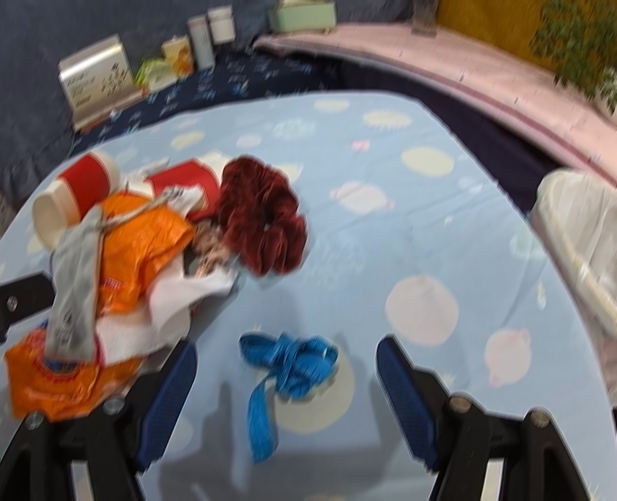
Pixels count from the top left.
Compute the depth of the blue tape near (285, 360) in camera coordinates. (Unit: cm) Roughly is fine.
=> 13
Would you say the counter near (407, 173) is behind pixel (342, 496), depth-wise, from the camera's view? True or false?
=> True
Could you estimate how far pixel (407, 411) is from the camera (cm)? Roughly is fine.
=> 8
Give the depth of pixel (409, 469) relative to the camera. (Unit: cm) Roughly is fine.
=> 11
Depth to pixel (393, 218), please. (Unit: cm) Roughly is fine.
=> 22
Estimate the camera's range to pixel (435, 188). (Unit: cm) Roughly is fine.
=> 25
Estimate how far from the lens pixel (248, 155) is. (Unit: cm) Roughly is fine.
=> 31
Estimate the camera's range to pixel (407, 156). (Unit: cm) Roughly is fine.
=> 28
